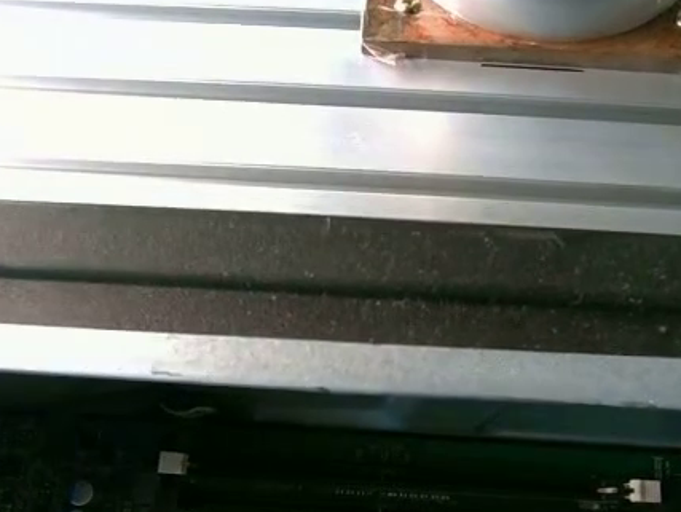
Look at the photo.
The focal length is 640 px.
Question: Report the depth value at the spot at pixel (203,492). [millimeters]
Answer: 196 mm

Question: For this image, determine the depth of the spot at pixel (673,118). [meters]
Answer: 0.264 m

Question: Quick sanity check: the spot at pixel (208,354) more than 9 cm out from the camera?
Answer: No

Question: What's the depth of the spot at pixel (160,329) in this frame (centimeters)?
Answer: 6.6 cm

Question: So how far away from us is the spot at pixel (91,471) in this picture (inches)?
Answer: 8.1 in

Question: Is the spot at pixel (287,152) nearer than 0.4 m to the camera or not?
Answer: Yes

